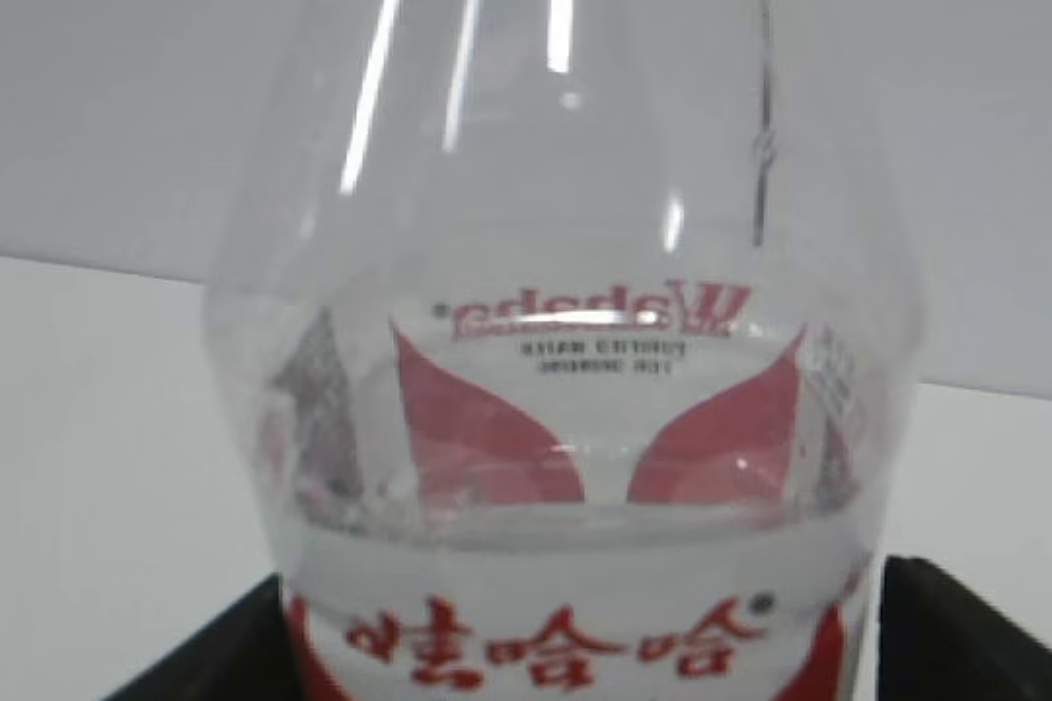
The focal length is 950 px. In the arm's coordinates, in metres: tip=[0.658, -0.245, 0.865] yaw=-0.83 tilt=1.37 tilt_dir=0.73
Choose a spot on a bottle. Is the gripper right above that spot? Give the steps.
Bottle: pixel (638, 647)
Where the gripper would land: below the picture
Gap right in the picture ≈ 0.001 m
Gap up in the picture ≈ -0.030 m (measured parallel to the ground, though from here the point appears above the landing spot)
Picture right, in the arm's axes = (cos(yaw), sin(yaw)) = (cos(-0.83), sin(-0.83)) = (0.675, -0.738)
Picture up, in the arm's axes = (-sin(yaw), cos(yaw)) = (0.738, 0.675)
Move = gap right · picture right + gap up · picture up = 0.001 · (0.675, -0.738) + (-0.030) · (0.738, 0.675) = (-0.021, -0.021) m
Goal = tip + move = (0.658, -0.245) + (-0.021, -0.021) = (0.637, -0.266) m
Length of the move = √((-0.021)² + (-0.021)²) = 0.030 m
Lined up (within 0.02 m)? 0.030 ≥ 0.02, so no
